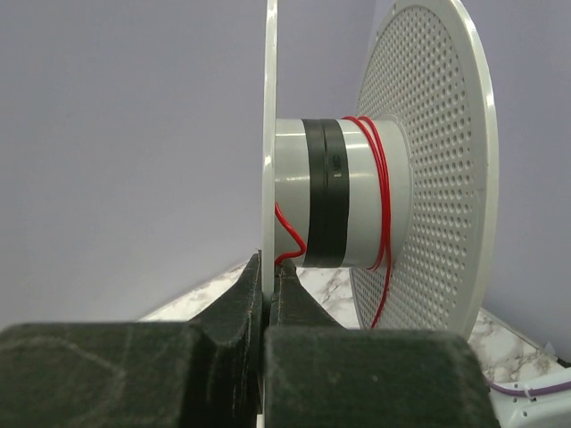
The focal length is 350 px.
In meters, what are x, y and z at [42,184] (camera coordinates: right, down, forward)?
(-0.380, -0.053, 0.534)

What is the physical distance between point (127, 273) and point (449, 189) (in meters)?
0.74

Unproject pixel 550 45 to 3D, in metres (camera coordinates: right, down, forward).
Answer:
(0.454, -0.299, 0.598)

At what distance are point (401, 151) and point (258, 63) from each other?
0.60 m

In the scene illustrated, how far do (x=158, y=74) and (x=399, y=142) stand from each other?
0.53 metres

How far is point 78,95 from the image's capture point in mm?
506

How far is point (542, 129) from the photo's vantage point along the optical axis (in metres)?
0.66

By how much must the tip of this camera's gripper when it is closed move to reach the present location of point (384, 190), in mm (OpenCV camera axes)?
(47, -31, 0)

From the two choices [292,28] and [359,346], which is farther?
[292,28]

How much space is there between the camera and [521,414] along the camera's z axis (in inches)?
16.47

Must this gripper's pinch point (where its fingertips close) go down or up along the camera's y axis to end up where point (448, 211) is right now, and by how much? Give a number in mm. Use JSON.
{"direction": "up", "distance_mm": 21}

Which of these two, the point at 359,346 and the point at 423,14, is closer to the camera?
the point at 359,346

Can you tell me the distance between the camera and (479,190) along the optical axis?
10.1 cm

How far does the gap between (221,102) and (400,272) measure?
59.9 cm

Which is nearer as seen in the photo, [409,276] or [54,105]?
[409,276]

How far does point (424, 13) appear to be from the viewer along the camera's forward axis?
0.13m

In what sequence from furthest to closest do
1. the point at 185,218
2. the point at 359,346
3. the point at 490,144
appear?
the point at 185,218
the point at 490,144
the point at 359,346

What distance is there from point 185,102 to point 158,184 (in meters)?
0.16

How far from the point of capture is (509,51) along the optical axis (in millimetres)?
646

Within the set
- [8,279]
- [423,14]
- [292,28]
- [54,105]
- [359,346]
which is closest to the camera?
[359,346]

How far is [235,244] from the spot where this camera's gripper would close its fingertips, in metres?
0.79

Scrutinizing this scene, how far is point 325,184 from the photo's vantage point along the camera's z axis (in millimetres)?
151

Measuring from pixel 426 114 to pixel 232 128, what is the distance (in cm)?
62.7

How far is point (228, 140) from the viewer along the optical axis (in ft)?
2.40

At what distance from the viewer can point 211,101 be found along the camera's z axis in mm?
655

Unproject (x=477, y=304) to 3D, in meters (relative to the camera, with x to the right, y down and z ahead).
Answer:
(0.058, 0.026, 0.106)

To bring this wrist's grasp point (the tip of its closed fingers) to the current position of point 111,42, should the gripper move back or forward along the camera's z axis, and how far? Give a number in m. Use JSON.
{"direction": "forward", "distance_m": 0.351}
